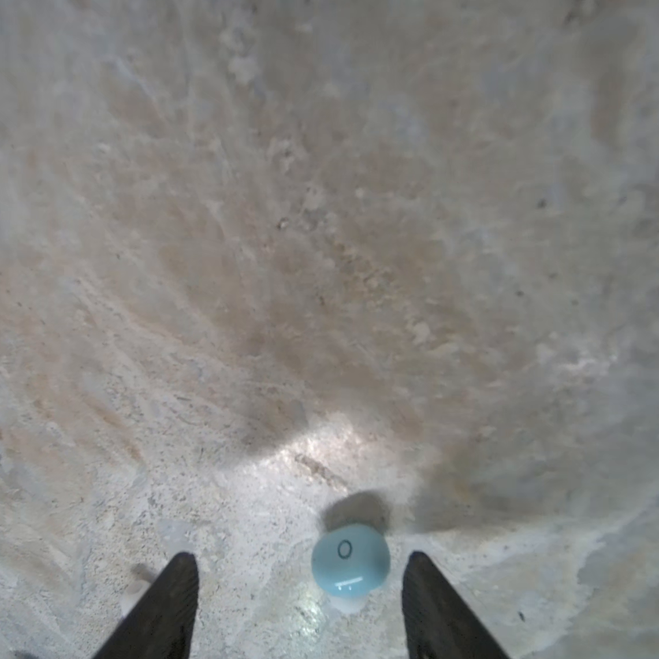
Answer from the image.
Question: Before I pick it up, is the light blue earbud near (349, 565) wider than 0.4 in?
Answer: yes

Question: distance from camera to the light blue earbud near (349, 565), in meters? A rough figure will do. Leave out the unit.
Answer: 0.10

